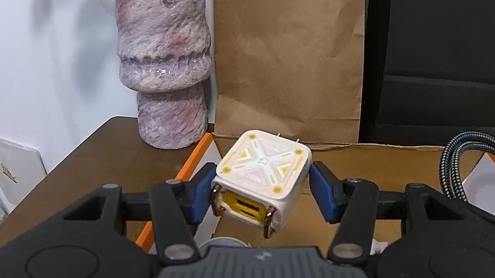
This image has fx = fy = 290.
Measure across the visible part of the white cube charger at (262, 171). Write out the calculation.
Actual size ≈ 4.9 cm
Opposite edges: (240, 220), (279, 136)
Apparent size = √((279 − 240)² + (220 − 136)²) = 93 px
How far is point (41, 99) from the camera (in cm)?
54.5
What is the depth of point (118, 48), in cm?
34.6
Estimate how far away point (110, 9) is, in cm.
44.7
